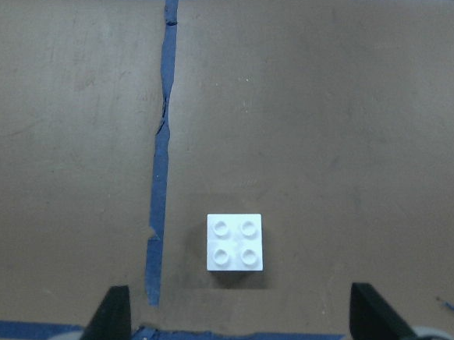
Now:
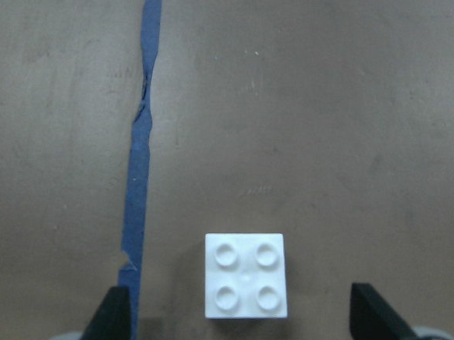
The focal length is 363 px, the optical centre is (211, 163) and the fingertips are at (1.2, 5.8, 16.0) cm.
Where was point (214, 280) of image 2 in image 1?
[213, 245]
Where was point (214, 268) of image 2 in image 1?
[213, 237]
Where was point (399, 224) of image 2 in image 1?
[349, 207]
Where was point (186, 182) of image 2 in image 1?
[194, 177]
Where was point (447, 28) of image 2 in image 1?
[395, 57]
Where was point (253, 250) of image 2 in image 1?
[239, 225]
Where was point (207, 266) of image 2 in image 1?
[208, 236]
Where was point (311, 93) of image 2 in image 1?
[288, 110]
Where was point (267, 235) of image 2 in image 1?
[250, 215]
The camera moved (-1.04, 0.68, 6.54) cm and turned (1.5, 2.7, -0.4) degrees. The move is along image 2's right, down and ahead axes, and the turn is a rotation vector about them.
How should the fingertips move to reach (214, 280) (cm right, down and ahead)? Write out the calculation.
In image 1: (213, 245)
Lens distortion: small
Without the rotation = (213, 245) rotated by (-1.5, -2.7, 0.4) degrees = (195, 255)
Shift in y = 255 − 280 = -25 px
Pixels from centre = 255 − 163 = 92 px
Depth = (focal length × move down − pixels from centre × move ahead) ÷ shift = (363 × 0.68 − 92 × 6.54) ÷ (-25) = (246.84 − 601.68) ÷ (-25) = -354.84 ÷ (-25) = 14.2 cm
Right of the camera = (x − centre x) × depth ÷ focal length = (214 − 211) × 14.2 ÷ 363 = 0.1 cm
Down from the camera = (y − centre y) × depth ÷ focal length = (280 − 163) × 14.2 ÷ 363 = 4.6 cm
Offset = (right, down, depth) − fingertips = (0.1, 4.6, 14.2) − (1.2, 5.8, 16.0) = (-1.1, -1.2, -1.8) cm
Is that point where the fingertips would close? maybe
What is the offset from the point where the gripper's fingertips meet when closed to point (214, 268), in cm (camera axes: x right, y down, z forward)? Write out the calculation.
In image 1: (213, 237)
Lens distortion: small
Without the rotation = (213, 237) rotated by (-1.5, -2.7, 0.4) degrees = (195, 247)
Shift in y = 247 − 268 = -21 px
Pixels from centre = 247 − 163 = 84 px
Depth = (focal length × move down − pixels from centre × move ahead) ÷ shift = (363 × 0.68 − 84 × 6.54) ÷ (-21) = (246.84 − 549.36) ÷ (-21) = -302.52 ÷ (-21) = 14.4 cm
Right of the camera = (x − centre x) × depth ÷ focal length = (214 − 211) × 14.4 ÷ 363 = 0.1 cm
Down from the camera = (y − centre y) × depth ÷ focal length = (268 − 163) × 14.4 ÷ 363 = 4.2 cm
Offset = (right, down, depth) − fingertips = (0.1, 4.2, 14.4) − (1.2, 5.8, 16.0) = (-1.1, -1.6, -1.6) cm
Is that point where the fingertips would close? maybe
